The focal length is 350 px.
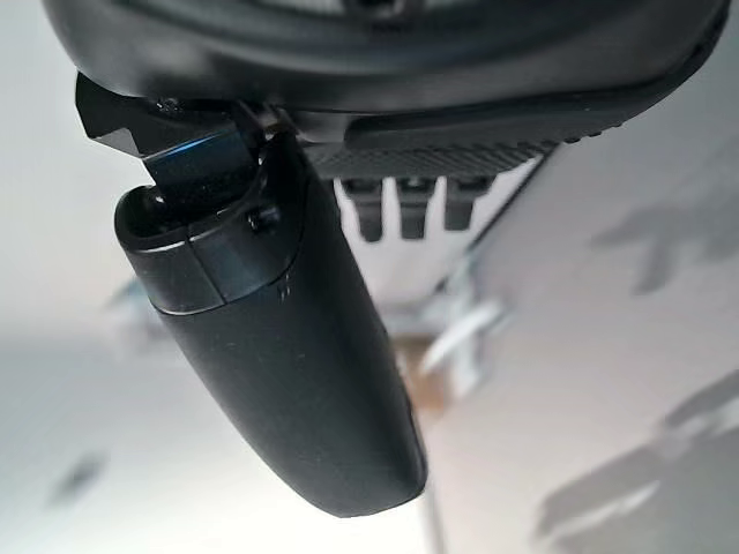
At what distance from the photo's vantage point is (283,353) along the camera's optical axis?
2.76 inches

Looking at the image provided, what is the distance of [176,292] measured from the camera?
0.063 metres

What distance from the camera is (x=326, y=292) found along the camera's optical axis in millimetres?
71

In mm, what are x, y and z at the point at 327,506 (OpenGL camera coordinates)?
(-11, -59, -94)

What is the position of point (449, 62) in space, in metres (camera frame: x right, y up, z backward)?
(0.012, 0.032, -0.050)

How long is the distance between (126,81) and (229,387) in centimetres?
5.6

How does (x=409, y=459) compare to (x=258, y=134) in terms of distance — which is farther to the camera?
(x=409, y=459)

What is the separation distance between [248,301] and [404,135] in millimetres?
42

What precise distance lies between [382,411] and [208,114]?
0.072 metres

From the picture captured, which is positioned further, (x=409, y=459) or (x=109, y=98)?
(x=409, y=459)

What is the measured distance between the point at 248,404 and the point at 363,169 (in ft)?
0.208

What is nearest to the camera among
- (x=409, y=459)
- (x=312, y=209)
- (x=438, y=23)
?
(x=438, y=23)

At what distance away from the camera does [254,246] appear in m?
0.061

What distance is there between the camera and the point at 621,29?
0.162 ft

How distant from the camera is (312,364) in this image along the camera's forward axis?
7.3cm

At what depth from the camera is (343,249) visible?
7.6cm

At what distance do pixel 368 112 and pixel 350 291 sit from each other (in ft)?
0.116

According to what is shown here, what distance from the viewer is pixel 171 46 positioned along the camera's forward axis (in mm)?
46

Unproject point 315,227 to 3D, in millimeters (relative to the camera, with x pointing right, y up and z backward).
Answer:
(-10, 12, -68)

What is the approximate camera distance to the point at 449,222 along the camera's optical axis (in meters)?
0.167

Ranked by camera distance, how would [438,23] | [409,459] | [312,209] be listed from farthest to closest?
[409,459], [312,209], [438,23]
